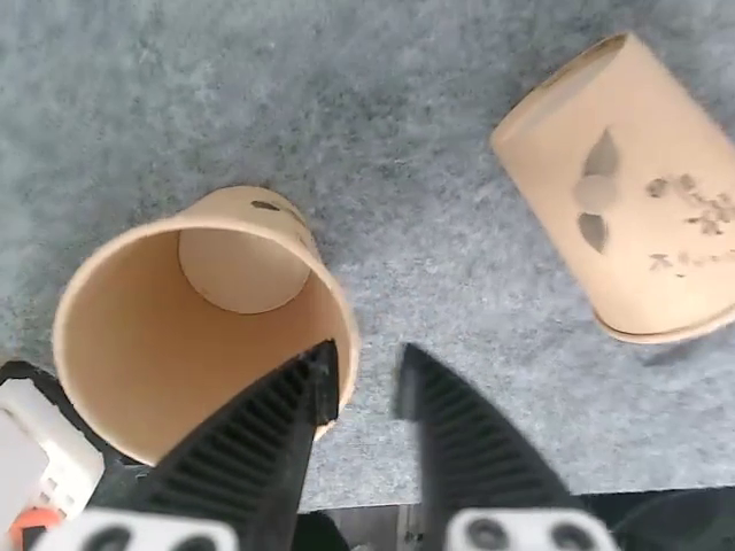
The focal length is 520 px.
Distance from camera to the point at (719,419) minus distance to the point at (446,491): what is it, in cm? 19.0cm
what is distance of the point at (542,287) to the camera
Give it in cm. 23.1cm
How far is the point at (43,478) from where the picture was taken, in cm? 21.4cm
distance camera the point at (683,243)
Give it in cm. 15.8cm
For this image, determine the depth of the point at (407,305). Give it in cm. 22.7cm
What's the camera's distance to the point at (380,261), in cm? 21.7cm
